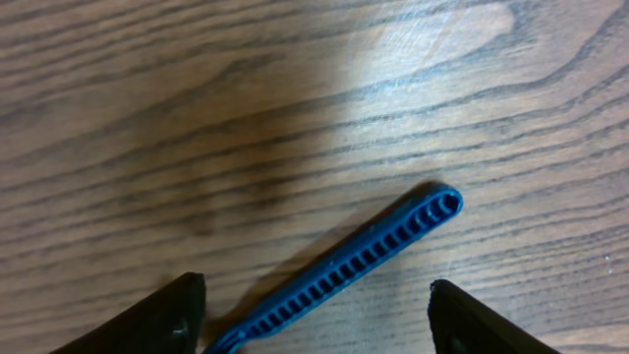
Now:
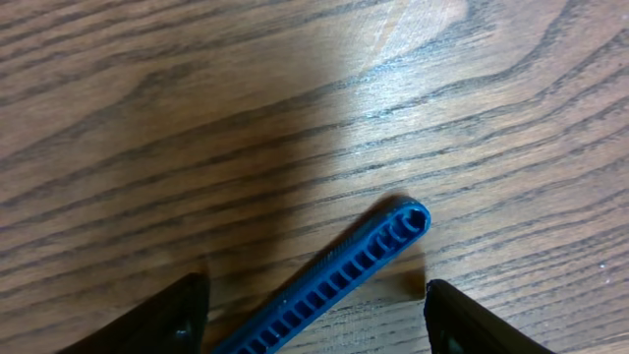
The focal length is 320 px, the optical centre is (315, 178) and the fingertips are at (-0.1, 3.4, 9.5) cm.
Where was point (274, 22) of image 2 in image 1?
[344, 24]
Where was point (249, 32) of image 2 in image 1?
[321, 31]
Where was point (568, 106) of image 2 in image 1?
[593, 115]
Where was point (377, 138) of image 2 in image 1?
[422, 130]
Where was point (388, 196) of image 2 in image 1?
[426, 181]
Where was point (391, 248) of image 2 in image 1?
[426, 225]
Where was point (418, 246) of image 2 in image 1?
[448, 226]
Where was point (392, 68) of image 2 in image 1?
[442, 71]
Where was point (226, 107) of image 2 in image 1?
[294, 95]
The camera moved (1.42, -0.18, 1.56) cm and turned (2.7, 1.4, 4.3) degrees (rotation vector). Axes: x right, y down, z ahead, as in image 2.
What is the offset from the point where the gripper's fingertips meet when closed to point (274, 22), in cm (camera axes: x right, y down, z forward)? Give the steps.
In image 1: (344, 24)
Lens distortion: small
Corrected for the turn = (344, 24) rotated by (-2.7, -1.4, -4.3) degrees = (325, 41)
Shift in x = 325 − 274 = 51 px
Pixels from centre = 325 − 315 = 10 px
Depth = (focal length × move right − pixels from centre × move ahead) ÷ shift = (320 × 1.42 − 10 × 1.56) ÷ 51 = (454.4 − 15.6) ÷ 51 = 438.8 ÷ 51 = 8.6 cm
Right of the camera = (x − centre x) × depth ÷ focal length = (274 − 315) × 8.6 ÷ 320 = -1.1 cm
Down from the camera = (y − centre y) × depth ÷ focal length = (22 − 178) × 8.6 ÷ 320 = -4.2 cm
From the fingertips = (right, down, depth) − fingertips = (-1.1, -4.2, 8.6) − (-0.1, 3.4, 9.5) = (-1.0, -7.6, -0.9) cm
Between the fingers? no
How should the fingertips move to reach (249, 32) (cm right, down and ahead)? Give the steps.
In image 1: (321, 31)
Lens distortion: small
Corrected for the turn = (321, 31) rotated by (-2.7, -1.4, -4.3) degrees = (303, 49)
Shift in x = 303 − 249 = 54 px
Pixels from centre = 303 − 315 = -12 px
Depth = (focal length × move right − pixels from centre × move ahead) ÷ shift = (320 × 1.42 − (-12) × 1.56) ÷ 54 = (454.4 − (-18.72)) ÷ 54 = 473.12 ÷ 54 = 8.8 cm
Right of the camera = (x − centre x) × depth ÷ focal length = (249 − 315) × 8.8 ÷ 320 = -1.8 cm
Down from the camera = (y − centre y) × depth ÷ focal length = (32 − 178) × 8.8 ÷ 320 = -4.0 cm
From the fingertips = (right, down, depth) − fingertips = (-1.8, -4.0, 8.8) − (-0.1, 3.4, 9.5) = (-1.7, -7.4, -0.7) cm
Between the fingers? no
